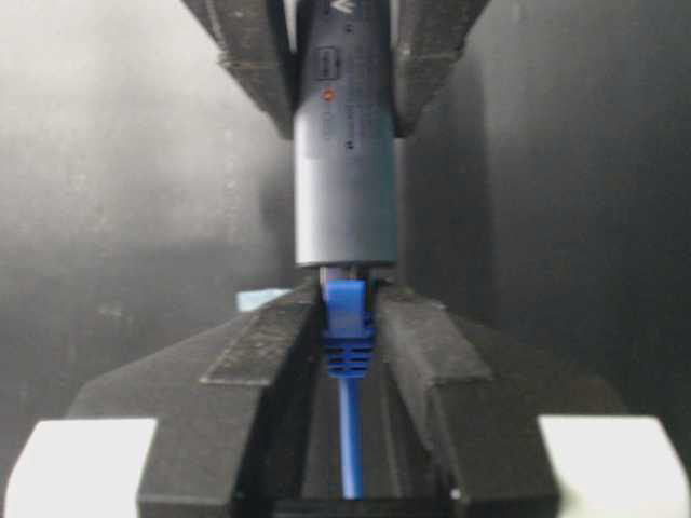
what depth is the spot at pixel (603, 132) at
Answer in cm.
22.8 cm
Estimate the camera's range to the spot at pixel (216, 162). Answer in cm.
23.7 cm
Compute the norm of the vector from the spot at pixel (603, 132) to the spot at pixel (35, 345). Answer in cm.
19.9 cm
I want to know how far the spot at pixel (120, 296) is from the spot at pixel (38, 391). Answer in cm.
4.1 cm
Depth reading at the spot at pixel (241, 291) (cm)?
22.9 cm
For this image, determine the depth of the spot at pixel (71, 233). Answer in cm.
23.7 cm
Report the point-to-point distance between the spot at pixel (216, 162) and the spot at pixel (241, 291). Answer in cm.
4.5 cm
